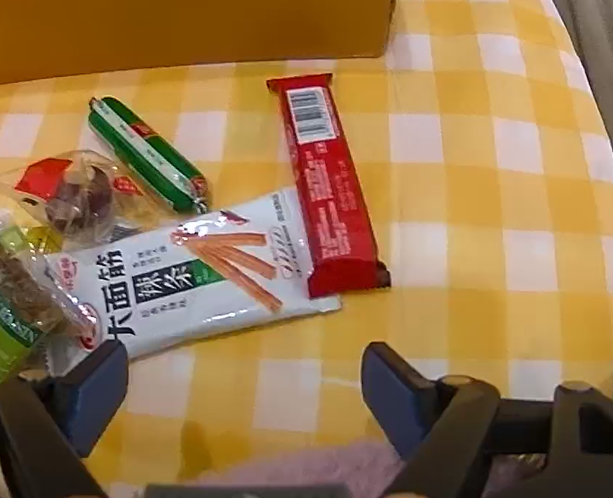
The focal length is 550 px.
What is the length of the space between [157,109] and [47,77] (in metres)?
0.082

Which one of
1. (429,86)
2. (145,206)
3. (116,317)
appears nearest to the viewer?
(116,317)

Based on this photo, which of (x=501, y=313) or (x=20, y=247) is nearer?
(x=20, y=247)

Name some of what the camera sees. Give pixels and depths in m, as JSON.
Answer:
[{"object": "long white packet", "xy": [211, 277], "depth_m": 0.238}]

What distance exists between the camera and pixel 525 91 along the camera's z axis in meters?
0.284

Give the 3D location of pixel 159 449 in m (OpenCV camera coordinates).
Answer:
(-0.061, 0.086, 0.218)

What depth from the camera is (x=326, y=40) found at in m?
0.281

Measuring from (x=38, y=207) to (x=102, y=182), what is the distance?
0.035m

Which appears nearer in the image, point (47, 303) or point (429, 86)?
point (47, 303)

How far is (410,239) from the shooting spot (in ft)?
0.826

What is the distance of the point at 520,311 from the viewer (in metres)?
0.238

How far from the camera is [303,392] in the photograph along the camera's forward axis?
0.747ft

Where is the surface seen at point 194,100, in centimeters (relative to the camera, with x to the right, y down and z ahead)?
(-6.0, -8.0, 28.7)

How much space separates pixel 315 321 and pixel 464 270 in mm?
72

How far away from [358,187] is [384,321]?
0.198 feet

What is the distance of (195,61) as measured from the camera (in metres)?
0.293

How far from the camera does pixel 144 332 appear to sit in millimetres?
228

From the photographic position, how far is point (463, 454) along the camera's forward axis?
0.072 metres
